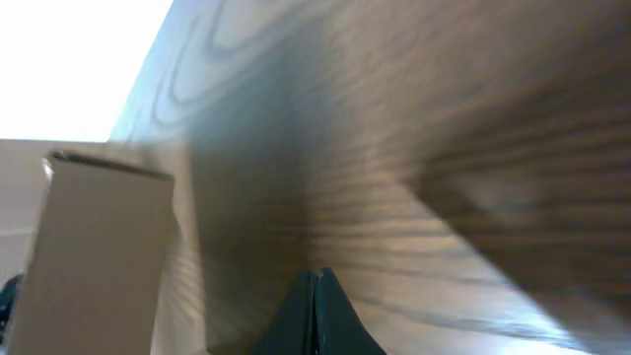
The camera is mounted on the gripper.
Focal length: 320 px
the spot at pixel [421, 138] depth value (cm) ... 11.6
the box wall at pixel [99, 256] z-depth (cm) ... 10.7
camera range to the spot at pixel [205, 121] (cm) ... 27.5
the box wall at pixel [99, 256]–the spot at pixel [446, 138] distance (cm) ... 12.4
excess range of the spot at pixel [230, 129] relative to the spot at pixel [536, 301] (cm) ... 14.8
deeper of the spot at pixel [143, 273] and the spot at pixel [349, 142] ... spot at pixel [349, 142]
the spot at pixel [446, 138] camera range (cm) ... 10.9
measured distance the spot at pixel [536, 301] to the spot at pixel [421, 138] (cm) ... 6.1
